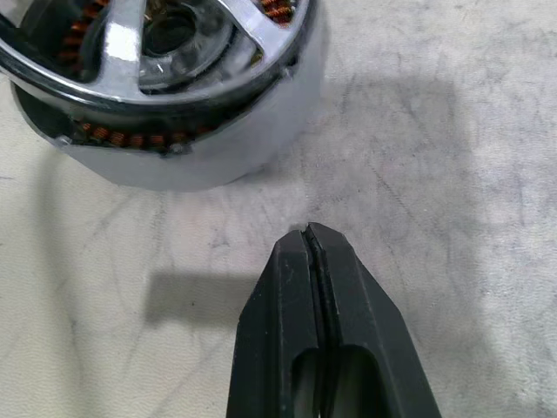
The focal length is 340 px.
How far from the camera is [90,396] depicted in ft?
0.318

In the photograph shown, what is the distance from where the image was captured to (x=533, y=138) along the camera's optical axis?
0.358ft

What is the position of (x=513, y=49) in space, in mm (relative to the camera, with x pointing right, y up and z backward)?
(85, 57, -119)

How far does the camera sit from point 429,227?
0.104 meters

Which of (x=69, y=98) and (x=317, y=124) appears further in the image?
(x=317, y=124)

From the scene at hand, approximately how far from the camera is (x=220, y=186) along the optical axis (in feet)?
0.381

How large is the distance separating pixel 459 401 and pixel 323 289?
55mm

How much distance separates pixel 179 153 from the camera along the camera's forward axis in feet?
0.292

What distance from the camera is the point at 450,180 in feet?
0.354

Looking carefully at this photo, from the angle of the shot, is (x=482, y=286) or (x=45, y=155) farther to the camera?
(x=45, y=155)

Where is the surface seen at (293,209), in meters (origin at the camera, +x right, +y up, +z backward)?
(0.006, 0.000, -0.110)

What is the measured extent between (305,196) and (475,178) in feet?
0.177

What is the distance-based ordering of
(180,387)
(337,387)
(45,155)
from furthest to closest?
(45,155)
(180,387)
(337,387)

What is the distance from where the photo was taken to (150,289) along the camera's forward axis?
0.106 metres

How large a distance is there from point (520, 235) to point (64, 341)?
14.1cm

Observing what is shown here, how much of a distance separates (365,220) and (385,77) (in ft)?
0.176

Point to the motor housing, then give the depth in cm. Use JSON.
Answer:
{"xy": [187, 144], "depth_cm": 8.6}

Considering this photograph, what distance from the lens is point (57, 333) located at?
0.105 metres
